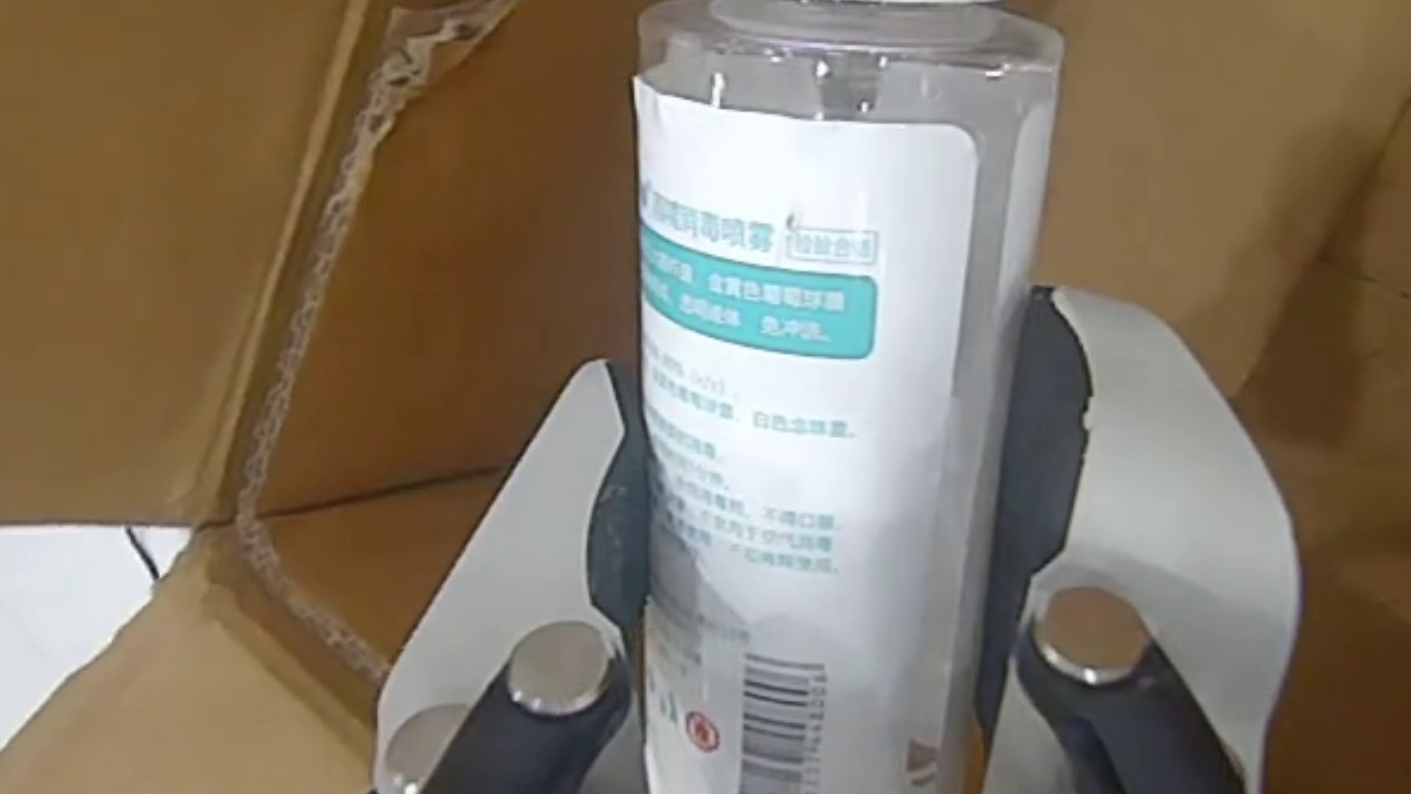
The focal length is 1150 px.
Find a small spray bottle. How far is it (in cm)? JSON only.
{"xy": [844, 117], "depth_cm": 8.8}
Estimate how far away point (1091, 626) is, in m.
0.09
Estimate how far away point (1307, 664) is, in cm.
25.1
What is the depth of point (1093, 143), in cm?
26.3
